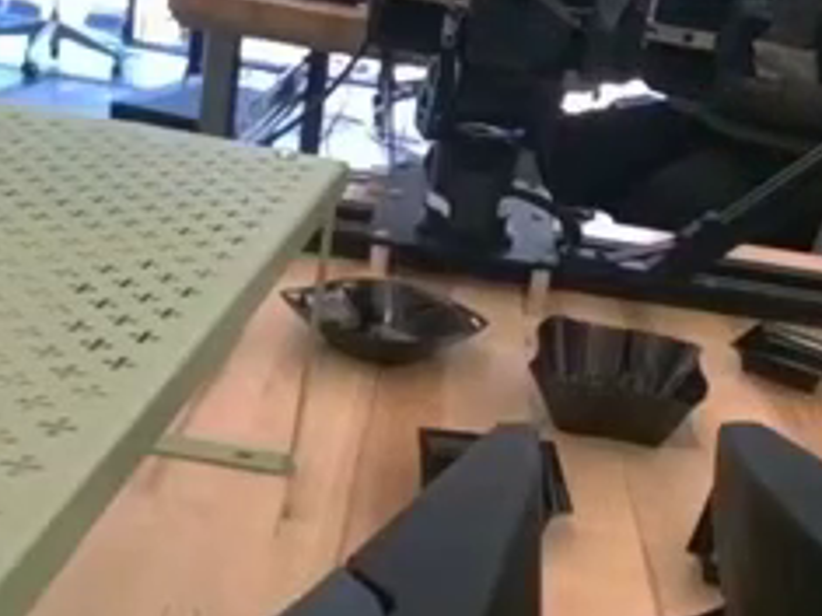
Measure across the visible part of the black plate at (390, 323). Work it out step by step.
Physical size ≈ 9.4 cm
Opposite edges: (309, 322), (484, 322)
Apparent size = 484 - 309 = 175 px
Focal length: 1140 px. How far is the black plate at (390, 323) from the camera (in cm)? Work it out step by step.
Distance = focal length * physical size / apparent size = 1140 * 9.4 / 175 = 61.2 cm
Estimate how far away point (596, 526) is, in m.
0.48
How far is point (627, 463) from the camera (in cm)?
54.6
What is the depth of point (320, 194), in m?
0.40
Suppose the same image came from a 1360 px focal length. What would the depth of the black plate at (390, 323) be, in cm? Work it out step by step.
Distance = focal length * physical size / apparent size = 1360 * 9.4 / 175 = 73.1 cm
